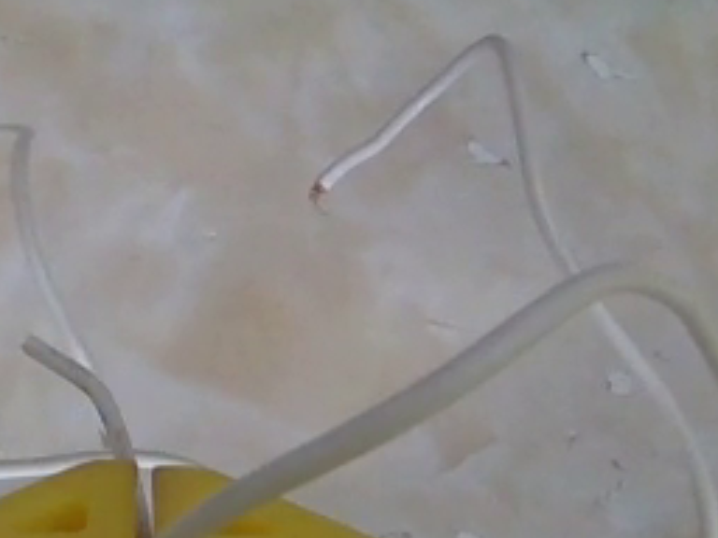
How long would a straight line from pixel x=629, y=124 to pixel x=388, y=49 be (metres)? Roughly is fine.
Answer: It's about 0.07 m.
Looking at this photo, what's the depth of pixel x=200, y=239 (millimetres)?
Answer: Estimated at 198 mm.
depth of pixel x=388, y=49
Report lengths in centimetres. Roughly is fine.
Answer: Around 24 cm.
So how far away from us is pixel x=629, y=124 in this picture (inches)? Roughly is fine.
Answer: Close to 11 in.
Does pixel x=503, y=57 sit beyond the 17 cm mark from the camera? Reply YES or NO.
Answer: YES
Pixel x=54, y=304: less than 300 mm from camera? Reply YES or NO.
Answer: YES
